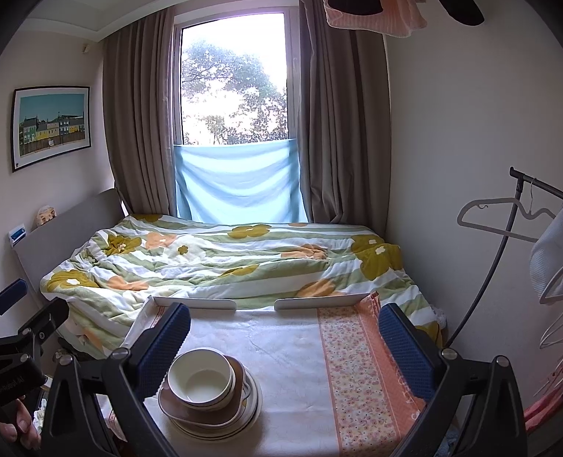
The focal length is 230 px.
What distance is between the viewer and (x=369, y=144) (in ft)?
4.49

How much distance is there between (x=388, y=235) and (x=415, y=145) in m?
0.69

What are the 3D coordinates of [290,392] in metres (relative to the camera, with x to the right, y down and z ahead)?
(0.017, 0.319, 0.354)

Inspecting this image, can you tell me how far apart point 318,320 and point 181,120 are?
5.701 feet

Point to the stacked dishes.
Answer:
(209, 394)

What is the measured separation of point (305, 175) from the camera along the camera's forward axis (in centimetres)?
159.5

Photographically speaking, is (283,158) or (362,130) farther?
(283,158)

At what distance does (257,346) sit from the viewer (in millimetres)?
472

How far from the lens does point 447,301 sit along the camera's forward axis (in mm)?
781

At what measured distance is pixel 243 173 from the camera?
5.547 feet

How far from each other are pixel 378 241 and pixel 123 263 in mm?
1491

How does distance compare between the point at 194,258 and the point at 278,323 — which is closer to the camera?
the point at 278,323

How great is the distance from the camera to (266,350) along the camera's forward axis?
459 millimetres

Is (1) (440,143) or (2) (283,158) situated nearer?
(1) (440,143)

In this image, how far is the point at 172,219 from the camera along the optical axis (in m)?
1.66

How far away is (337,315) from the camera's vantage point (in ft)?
1.82

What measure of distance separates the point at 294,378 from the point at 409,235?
1142mm

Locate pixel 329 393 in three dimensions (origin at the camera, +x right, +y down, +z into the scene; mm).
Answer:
(95, 321, 348)
